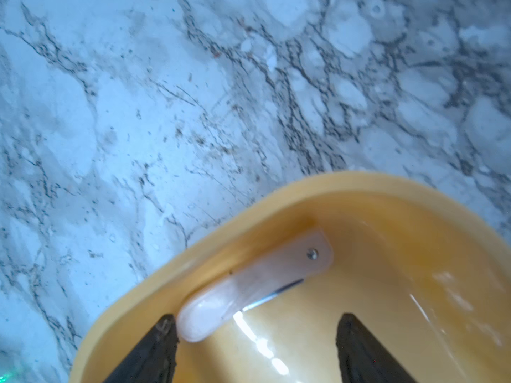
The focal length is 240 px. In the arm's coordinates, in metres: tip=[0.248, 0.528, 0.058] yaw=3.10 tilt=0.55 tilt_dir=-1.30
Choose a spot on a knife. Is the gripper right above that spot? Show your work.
Knife: at (263, 280)
Where the gripper would land: (264, 296)
Offset right in the picture: about -0.001 m
Offset up in the picture: about 0.008 m
Picture right, in the arm's axes = (cos(yaw), sin(yaw)) = (cos(3.10), sin(3.10)) = (-0.999, 0.042)
Picture up, in the arm's axes = (-sin(yaw), cos(yaw)) = (-0.042, -0.999)
Move = offset right * picture right + offset up * picture up = -0.001 * (-0.999, 0.042) + 0.008 * (-0.042, -0.999) = (0.001, -0.008) m
New position = tip + move = (0.248, 0.528) + (0.001, -0.008) = (0.249, 0.520) m
Distance to move = sqrt(0.001^2 + (-0.008)^2) = 0.008 m
Lined up (within 0.02 m)? 0.008 < 0.02, so yes
